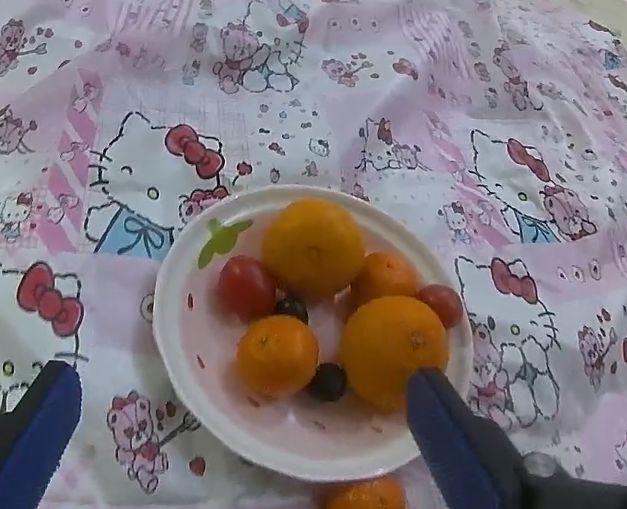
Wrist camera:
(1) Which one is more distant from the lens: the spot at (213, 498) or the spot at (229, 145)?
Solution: The spot at (229, 145) lies farther out.
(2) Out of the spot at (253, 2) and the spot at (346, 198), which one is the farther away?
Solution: The more distant is the spot at (253, 2).
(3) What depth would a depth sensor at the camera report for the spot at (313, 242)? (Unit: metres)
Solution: That's 0.268 metres.
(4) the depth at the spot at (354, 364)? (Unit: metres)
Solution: It's about 0.251 metres away.
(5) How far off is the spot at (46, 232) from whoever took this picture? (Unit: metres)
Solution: About 0.247 metres.
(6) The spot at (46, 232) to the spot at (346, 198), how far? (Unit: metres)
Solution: That's roughly 0.205 metres.
